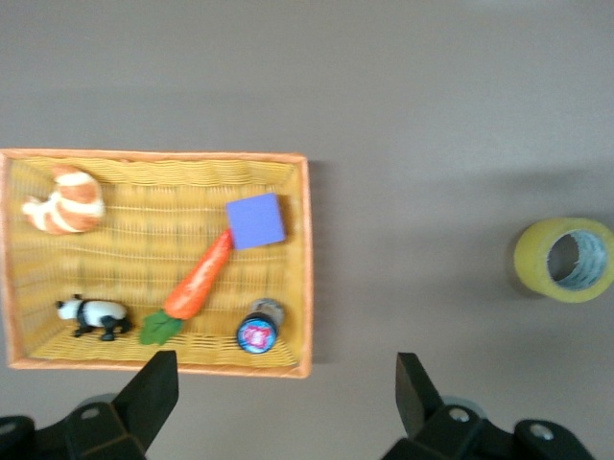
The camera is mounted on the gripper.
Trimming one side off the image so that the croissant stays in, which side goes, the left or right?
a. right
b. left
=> a
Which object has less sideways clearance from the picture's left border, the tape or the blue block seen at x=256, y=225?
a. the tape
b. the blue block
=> b
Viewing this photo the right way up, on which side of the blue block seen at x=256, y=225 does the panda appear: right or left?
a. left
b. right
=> a
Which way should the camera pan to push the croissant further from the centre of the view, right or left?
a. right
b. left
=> a
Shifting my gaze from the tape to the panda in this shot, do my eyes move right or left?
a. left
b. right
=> a
